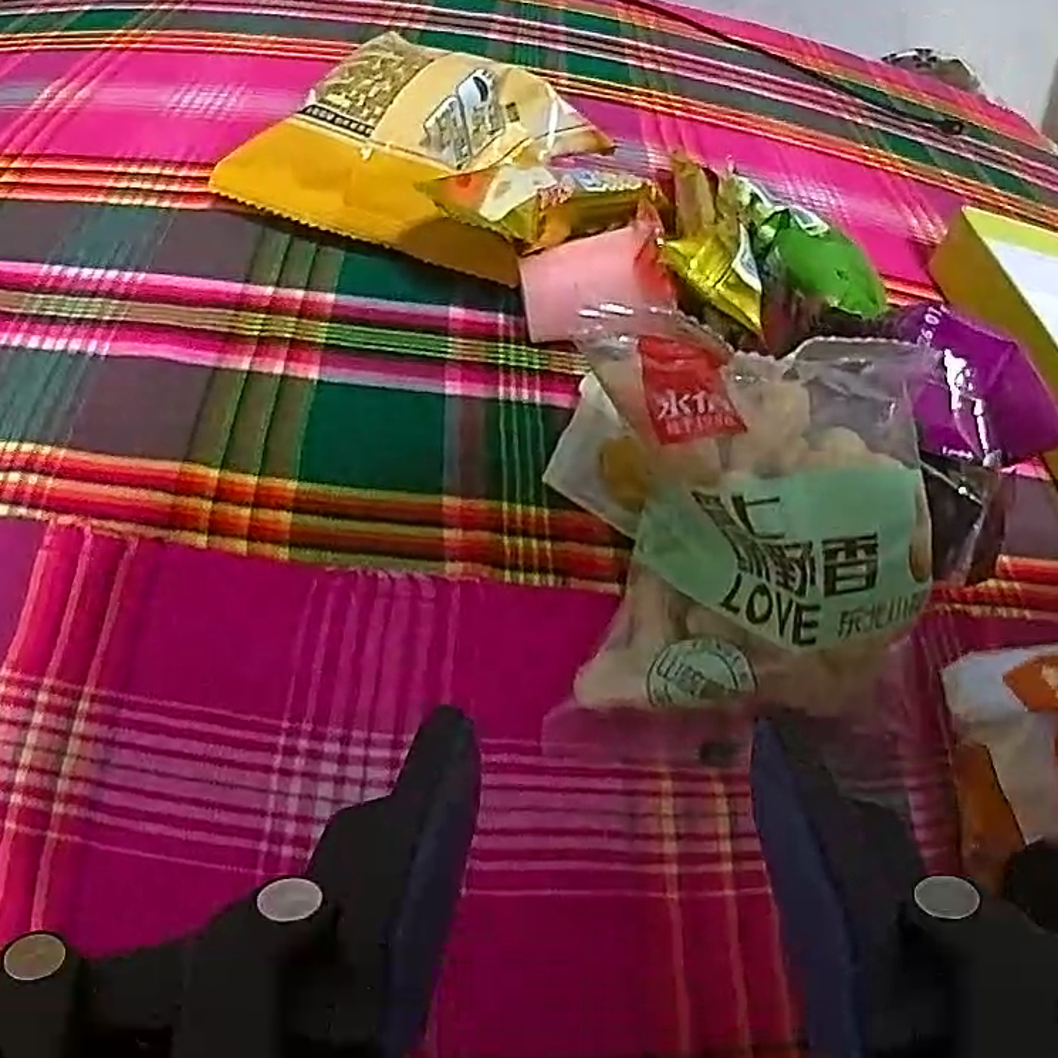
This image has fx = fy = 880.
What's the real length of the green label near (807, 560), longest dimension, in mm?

Approximately 50 millimeters.

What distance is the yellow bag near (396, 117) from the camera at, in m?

Depth: 0.239 meters.

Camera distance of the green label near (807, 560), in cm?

Its depth is about 15.3 centimeters.

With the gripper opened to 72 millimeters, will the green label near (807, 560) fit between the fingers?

yes

